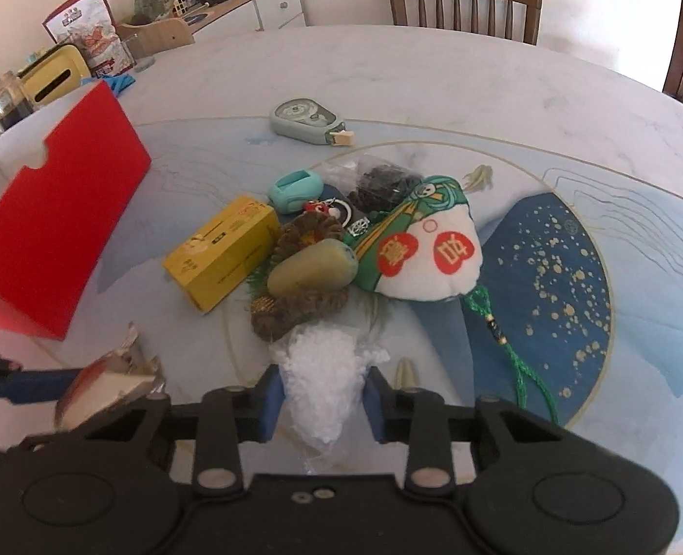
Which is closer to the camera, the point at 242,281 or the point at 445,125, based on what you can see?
the point at 242,281

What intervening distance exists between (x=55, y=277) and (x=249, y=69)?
36.7cm

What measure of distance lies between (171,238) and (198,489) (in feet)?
0.777

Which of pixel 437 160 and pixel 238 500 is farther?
pixel 437 160

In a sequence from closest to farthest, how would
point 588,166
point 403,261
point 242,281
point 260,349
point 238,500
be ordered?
1. point 238,500
2. point 403,261
3. point 260,349
4. point 242,281
5. point 588,166

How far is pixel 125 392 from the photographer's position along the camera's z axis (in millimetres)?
131

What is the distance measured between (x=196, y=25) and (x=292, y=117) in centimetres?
57.8

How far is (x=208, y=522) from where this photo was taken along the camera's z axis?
1.71 inches

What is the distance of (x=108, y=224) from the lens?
266mm

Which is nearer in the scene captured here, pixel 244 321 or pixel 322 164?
pixel 244 321

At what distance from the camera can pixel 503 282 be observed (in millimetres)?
195

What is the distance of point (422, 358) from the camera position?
0.177m

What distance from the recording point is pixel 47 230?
0.647ft

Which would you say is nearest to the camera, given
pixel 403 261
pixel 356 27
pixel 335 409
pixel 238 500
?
pixel 238 500

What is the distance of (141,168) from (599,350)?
394 mm

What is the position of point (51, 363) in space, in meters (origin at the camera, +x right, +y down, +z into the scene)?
(-0.217, 0.063, 0.203)

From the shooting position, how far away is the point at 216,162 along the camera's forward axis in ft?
0.982

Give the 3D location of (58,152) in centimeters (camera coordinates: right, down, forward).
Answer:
(-21.2, -9.7, 20.1)

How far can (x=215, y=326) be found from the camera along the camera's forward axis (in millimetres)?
203

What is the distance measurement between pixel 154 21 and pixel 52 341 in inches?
35.69

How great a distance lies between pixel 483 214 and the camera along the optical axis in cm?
22.6

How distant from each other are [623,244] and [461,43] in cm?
35.9

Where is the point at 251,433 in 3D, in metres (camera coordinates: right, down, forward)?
(-0.024, 0.042, 0.090)
